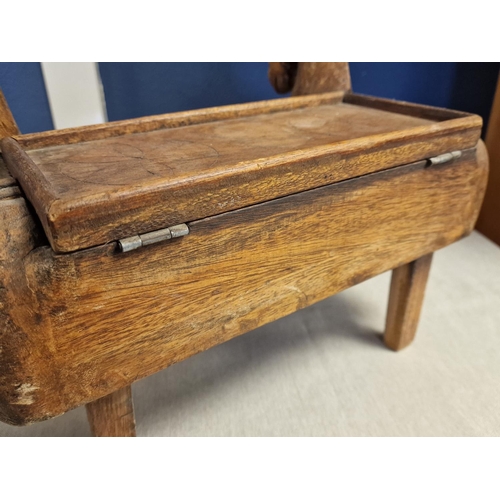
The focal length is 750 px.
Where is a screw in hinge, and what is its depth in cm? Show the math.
Position in the image: (153, 237)
Opposite edges: (119, 246), (188, 228)
Apparent size = √((188 − 119)² + (246 − 228)²) = 71 px
Real size ≈ 3.1 cm
Distance from the camera = focal length × real size / apparent size = 750 × 3.1 / 71 = 32.7 cm
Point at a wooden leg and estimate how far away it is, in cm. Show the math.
Position in the image: (406, 302)
Opposite edges: (394, 350), (417, 259)
Apparent size = √((417 − 394)² + (350 − 259)²) = 94 px
Real size ≈ 6.0 cm
Distance from the camera = focal length × real size / apparent size = 750 × 6.0 / 94 = 47.9 cm
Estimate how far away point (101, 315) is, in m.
0.335
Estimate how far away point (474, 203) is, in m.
0.443
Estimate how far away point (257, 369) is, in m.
0.486
